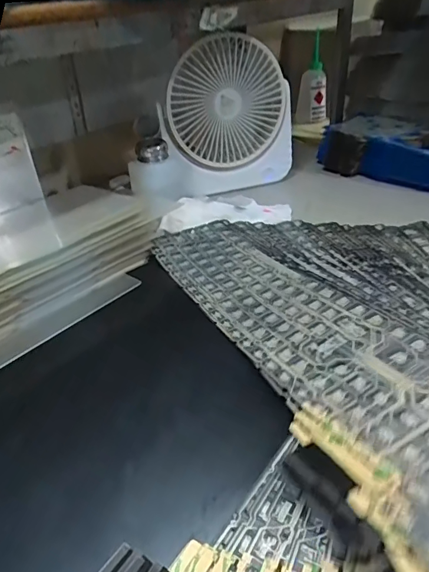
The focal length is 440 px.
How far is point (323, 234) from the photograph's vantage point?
50.1cm

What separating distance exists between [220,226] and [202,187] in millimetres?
103

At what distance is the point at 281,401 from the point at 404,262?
0.197m

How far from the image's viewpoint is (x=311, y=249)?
18.82 inches

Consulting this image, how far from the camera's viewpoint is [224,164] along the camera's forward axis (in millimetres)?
630

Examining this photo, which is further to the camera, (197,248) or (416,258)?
(197,248)

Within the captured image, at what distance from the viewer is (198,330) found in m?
0.397

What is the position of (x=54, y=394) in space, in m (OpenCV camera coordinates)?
(-0.126, 0.085, 0.345)

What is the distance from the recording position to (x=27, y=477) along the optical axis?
0.277 m

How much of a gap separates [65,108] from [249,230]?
370mm

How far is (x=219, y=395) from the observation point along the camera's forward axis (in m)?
0.329

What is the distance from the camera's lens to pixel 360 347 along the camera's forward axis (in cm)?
32.5

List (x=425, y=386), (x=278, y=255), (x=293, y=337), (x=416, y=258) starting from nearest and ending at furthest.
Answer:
(x=425, y=386) < (x=293, y=337) < (x=416, y=258) < (x=278, y=255)

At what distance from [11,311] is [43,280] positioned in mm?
39

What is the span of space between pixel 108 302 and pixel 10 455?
0.609 feet

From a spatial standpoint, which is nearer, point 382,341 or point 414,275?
point 382,341

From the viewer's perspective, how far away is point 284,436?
0.277 metres

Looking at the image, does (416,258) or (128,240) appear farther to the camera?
(128,240)

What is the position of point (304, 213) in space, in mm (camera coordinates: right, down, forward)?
(115, -93, 561)

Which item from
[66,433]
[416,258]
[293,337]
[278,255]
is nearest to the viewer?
[66,433]

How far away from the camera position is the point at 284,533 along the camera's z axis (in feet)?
0.744

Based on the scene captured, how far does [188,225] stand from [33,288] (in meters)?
0.219

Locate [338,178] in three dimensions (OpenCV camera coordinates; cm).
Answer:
(19.0, -16.5, 66.8)
